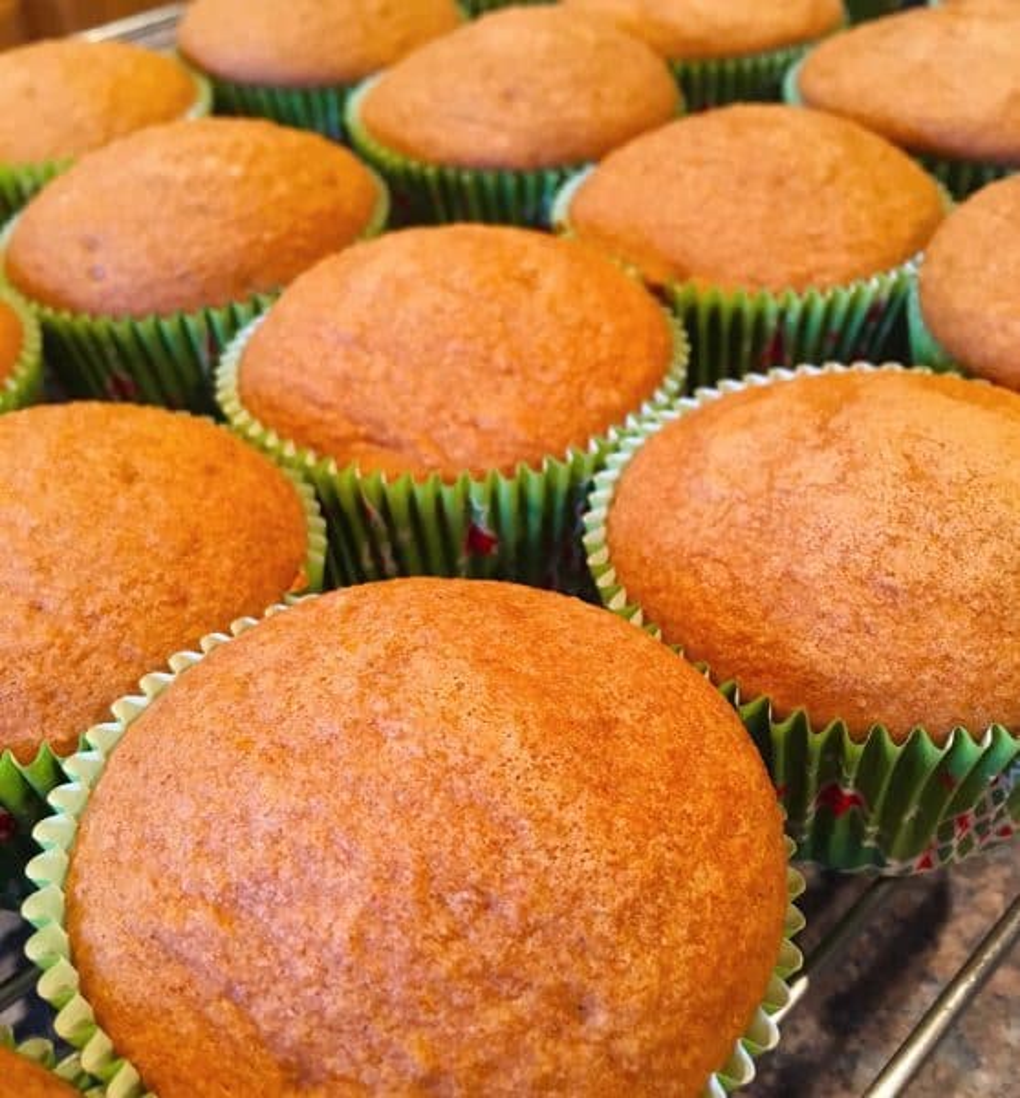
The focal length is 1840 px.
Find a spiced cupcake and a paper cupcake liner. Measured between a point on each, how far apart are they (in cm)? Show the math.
Spiced cupcake: at (422, 861), depth ≈ 18.4 cm
Paper cupcake liner: at (447, 509), depth ≈ 25.4 cm
Difference across the image ≈ 3.7 cm
Depth difference = 25.4 - 18.4 = 7.0 cm
Distance = √(difference across the image² + depth difference²) = √(3.7² + 7.0²) = 7.9 cm
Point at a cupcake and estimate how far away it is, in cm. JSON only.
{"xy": [453, 394], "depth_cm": 25.4}
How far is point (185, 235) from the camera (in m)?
0.289
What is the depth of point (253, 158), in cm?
29.8
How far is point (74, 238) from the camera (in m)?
0.291
